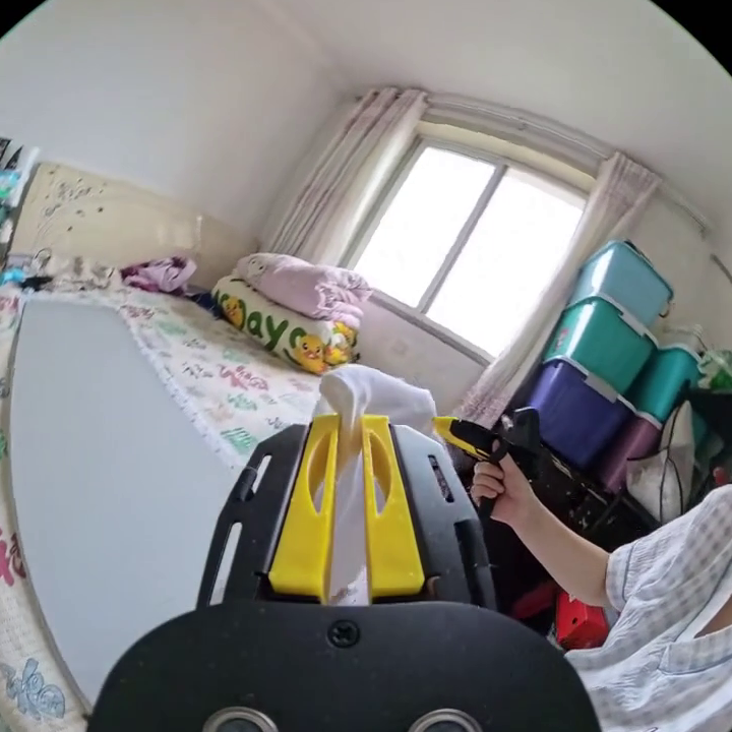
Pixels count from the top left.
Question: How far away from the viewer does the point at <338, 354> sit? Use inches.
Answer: 63.1 in

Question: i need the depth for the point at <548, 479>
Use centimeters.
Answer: 94.6 cm

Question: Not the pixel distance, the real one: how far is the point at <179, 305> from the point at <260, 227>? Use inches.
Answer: 49.7 in

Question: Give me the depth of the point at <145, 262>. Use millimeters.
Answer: 1522 mm

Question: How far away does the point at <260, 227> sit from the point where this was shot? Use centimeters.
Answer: 238.3 cm

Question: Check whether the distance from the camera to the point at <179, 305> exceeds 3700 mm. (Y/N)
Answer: N

